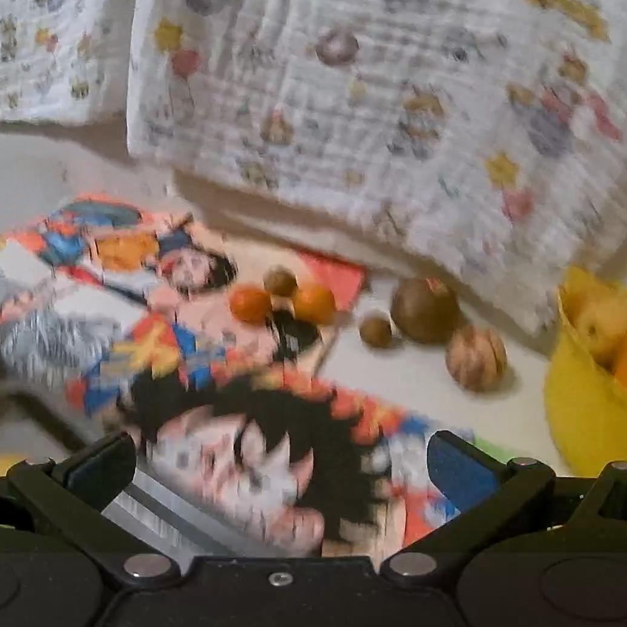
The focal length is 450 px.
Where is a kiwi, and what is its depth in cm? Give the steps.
Location: (425, 311)
Opposite edges: (425, 279), (425, 344)
Size in the image = 344 - 279 = 65 px
Real size ≈ 5.5 cm
Distance from the camera = focal length × real size / size in the image = 450 × 5.5 / 65 = 38.1 cm
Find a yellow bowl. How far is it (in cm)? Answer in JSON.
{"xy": [597, 423], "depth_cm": 22.8}
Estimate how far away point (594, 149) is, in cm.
26.0
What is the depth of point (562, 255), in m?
0.316
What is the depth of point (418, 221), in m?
0.362
